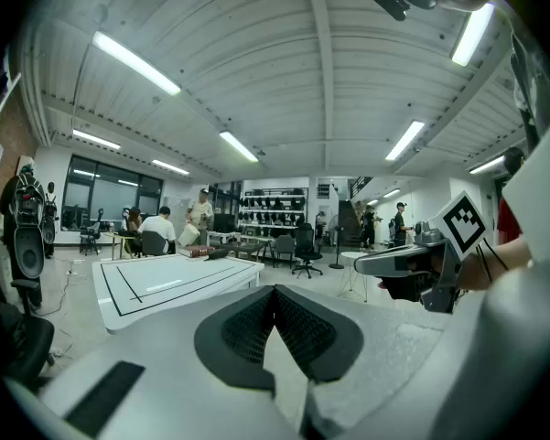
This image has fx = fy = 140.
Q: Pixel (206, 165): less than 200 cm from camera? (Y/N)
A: N
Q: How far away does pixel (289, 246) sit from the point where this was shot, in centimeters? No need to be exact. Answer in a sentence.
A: In camera coordinates, pixel (289, 246) has a depth of 308 cm.
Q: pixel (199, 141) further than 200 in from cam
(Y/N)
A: N
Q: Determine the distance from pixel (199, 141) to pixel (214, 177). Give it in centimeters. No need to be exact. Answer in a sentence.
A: Pixel (214, 177) lies at a distance from pixel (199, 141) of about 226 cm.
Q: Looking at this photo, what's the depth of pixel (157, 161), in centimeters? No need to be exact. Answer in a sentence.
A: From the lens, pixel (157, 161) is about 287 cm away.
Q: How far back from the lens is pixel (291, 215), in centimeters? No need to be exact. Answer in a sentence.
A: Looking through the camera, pixel (291, 215) is about 357 cm away.
